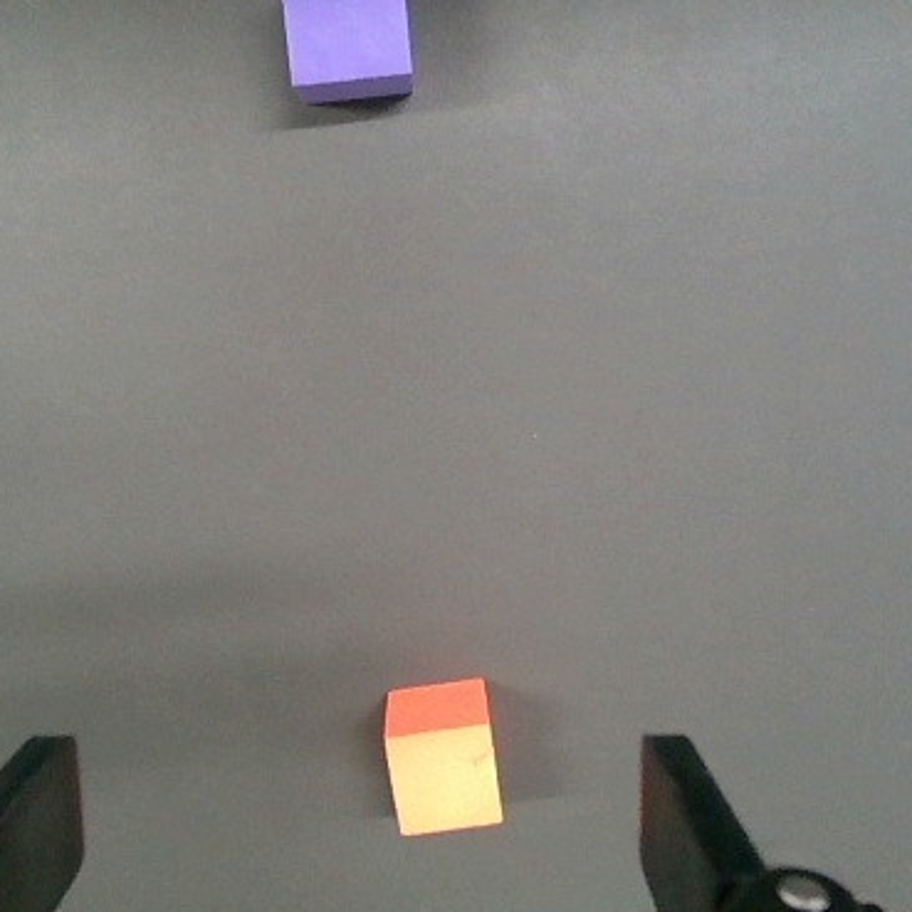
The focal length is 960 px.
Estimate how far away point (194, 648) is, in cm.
59.3
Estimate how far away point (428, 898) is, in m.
0.622
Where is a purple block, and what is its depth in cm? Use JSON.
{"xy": [344, 13], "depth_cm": 46.9}
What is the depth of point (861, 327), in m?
0.550
